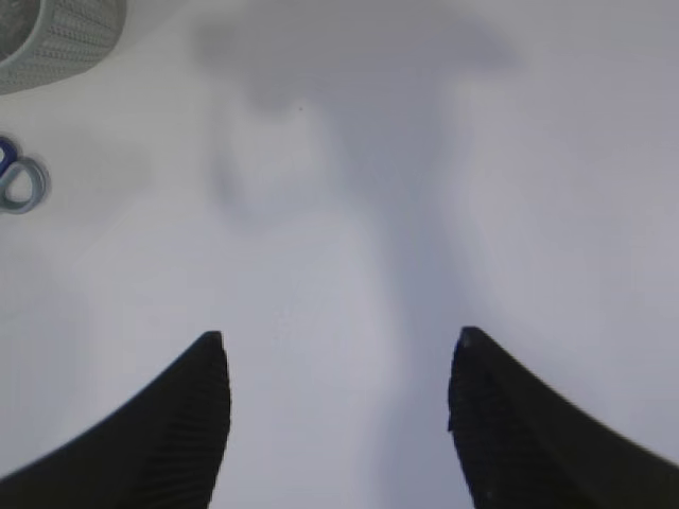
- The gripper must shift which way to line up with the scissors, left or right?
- Left.
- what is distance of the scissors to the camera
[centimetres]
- 31.5 centimeters.
